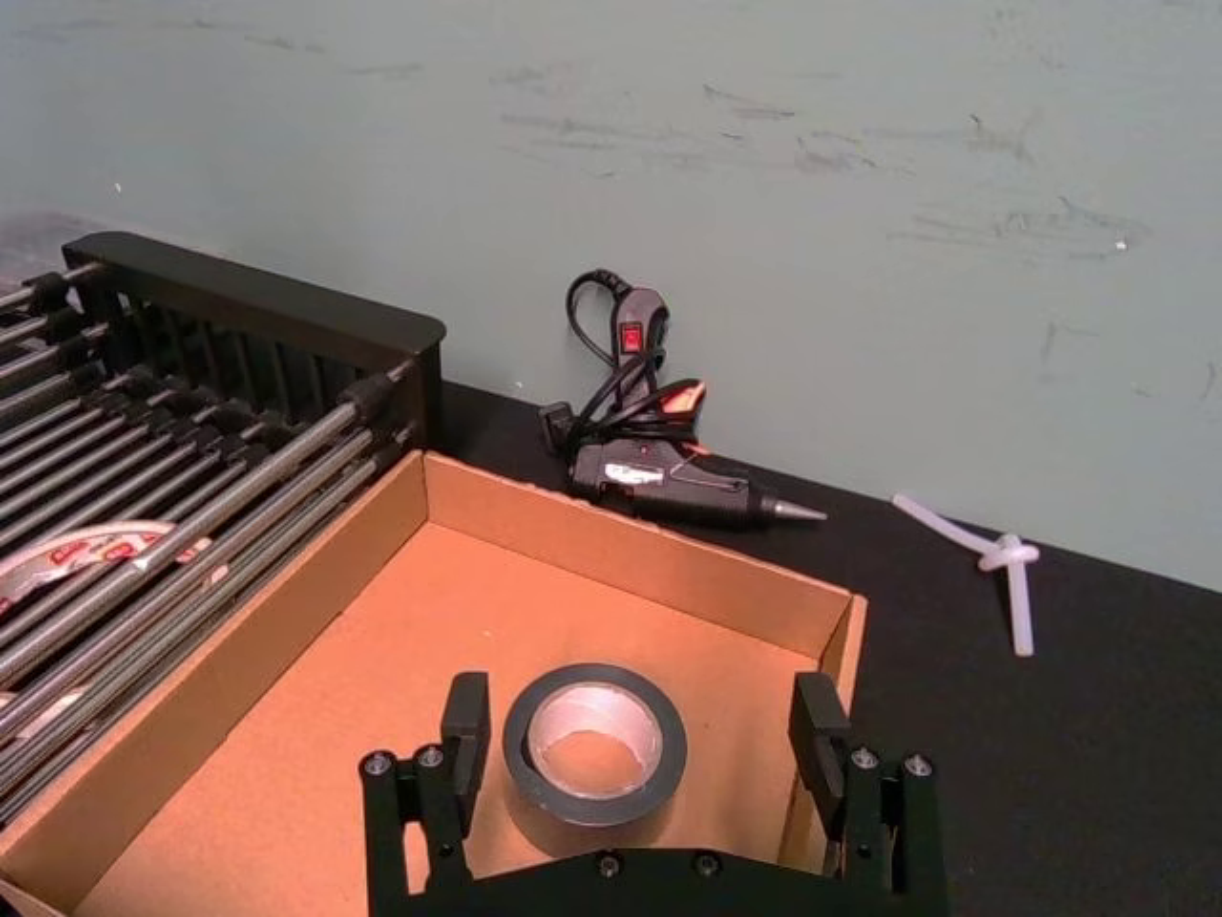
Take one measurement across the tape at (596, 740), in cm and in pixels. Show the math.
Actual span ≈ 5.7 cm
Opposite edges: (509, 768), (687, 743)
Span in the image = √((687 − 509)² + (768 − 743)²) = 180 px
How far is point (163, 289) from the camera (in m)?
0.362
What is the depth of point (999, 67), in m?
0.274
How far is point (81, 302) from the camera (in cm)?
38.6
